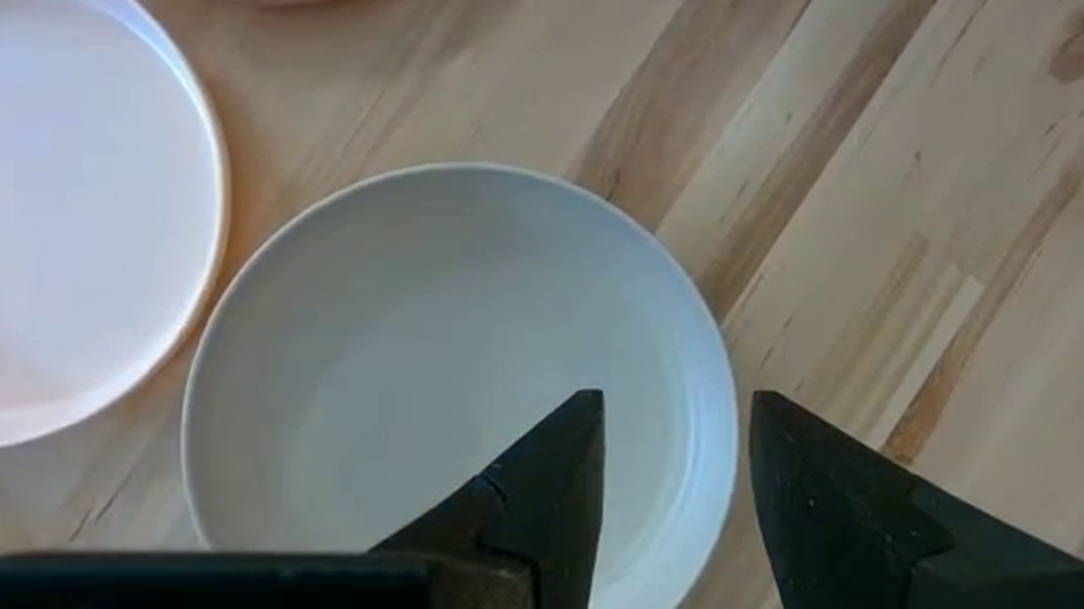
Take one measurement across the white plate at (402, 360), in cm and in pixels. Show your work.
Physical size ≈ 20.5 cm
Edge pixels: (219, 308), (735, 483)
Size in the image = √((735 - 219)² + (483 - 308)²) = 545 px
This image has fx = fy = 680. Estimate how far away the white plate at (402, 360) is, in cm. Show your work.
Depth = focal length × physical size / size in the image = 680 × 20.5 / 545 = 25.6 cm
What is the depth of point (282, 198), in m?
0.27
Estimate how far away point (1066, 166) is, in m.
0.30
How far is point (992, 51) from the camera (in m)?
0.29
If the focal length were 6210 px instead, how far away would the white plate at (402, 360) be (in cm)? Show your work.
Depth = focal length × physical size / size in the image = 6210 × 20.5 / 545 = 233.6 cm
